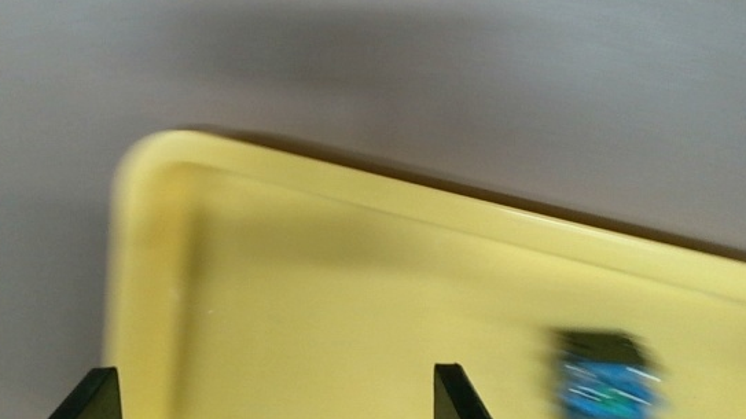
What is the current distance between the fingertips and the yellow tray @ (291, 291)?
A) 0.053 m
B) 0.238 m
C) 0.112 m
C
